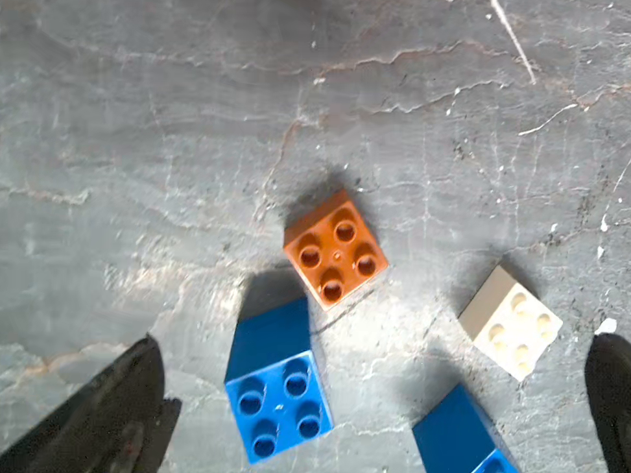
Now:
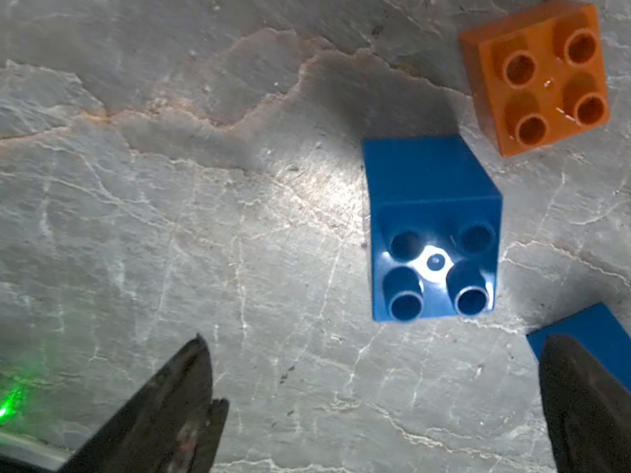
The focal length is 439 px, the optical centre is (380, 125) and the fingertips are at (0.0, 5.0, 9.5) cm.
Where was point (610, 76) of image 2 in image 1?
[398, 225]
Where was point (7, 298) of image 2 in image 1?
out of view
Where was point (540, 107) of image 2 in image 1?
[335, 273]
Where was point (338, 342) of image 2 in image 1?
out of view
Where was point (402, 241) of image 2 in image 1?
[248, 404]
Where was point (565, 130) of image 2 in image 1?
[355, 283]
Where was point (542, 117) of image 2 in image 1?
[335, 282]
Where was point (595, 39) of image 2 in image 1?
[351, 225]
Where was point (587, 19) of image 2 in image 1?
[347, 211]
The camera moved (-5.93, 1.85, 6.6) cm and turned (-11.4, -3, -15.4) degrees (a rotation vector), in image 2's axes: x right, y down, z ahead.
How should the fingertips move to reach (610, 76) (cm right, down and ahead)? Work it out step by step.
Match in image 1: (398, 225)
Lens distortion: small
Corrected for the turn = (398, 225) rotated by (11.4, 3, 15.4) degrees = (405, 141)
Parallax in x = 405 - 610 = -205 px
Pixels from centre = 405 - 380 = 25 px
Depth = (focal length * move right - pixels from centre * move ahead) / parallax = (439 * (-5.93) - 25 * 6.6) / (-205) = (-2603.27 - 165) / (-205) = -2768.27 / (-205) = 13.5 cm
Right of the camera = (x - centre x) * depth / focal length = (610 - 380) * 13.5 / 439 = 7.1 cm
Down from the camera = (y - centre y) * depth / focal length = (76 - 125) * 13.5 / 439 = -1.5 cm
Offset = (right, down, depth) - fingertips = (7.1, -1.5, 13.5) - (0.0, 5.0, 9.5) = (7.1, -6.5, 4.0) cm
If I closed now, would that point be between the fingertips? no
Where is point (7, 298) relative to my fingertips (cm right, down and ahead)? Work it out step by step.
Match in image 1: out of view, so can't triangulate
Depth ~ 14.1 cm
Right of the camera ~ -12.0 cm
Down from the camera ~ 5.3 cm
Offset = (right, down, depth) - fingertips = (-12.0, 5.3, 14.1) - (0.0, 5.0, 9.5) = (-12.0, 0.3, 4.6) cm
If I closed now, would that point be between the fingertips? no
